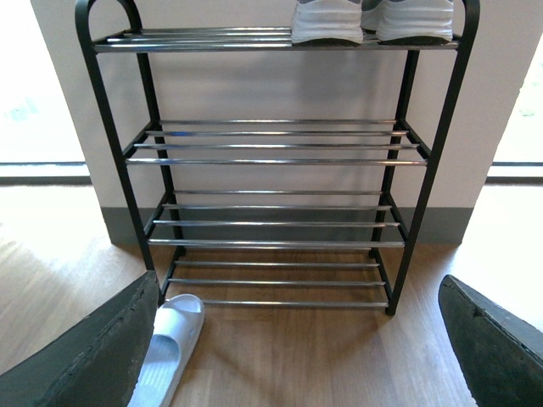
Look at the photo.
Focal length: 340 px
**What's the range from the camera to the grey sneakers seen at (373,22)?
[a] 0.739 m
[b] 0.435 m
[c] 0.257 m
[d] 0.151 m**
[b]

**Of the two, the spot at pixel (203,394) and the spot at pixel (305,332), which is closest to the camera?
[a] the spot at pixel (305,332)
[b] the spot at pixel (203,394)**
[b]

**Tell which is farther away: the spot at pixel (285,253) or the spot at pixel (77,326).
[a] the spot at pixel (285,253)
[b] the spot at pixel (77,326)**
[a]

**distance from camera to the spot at pixel (321,376)?
[a] 0.596 m
[b] 0.363 m**
[a]

**What's the length of the vector from the grey sneakers seen at (373,22) to the spot at pixel (305,332)?
[a] 0.547 m
[b] 1.101 m**
[a]

**Find the distance between the spot at pixel (320,375) and the camera.
[a] 0.599 m
[b] 1.029 m**
[a]

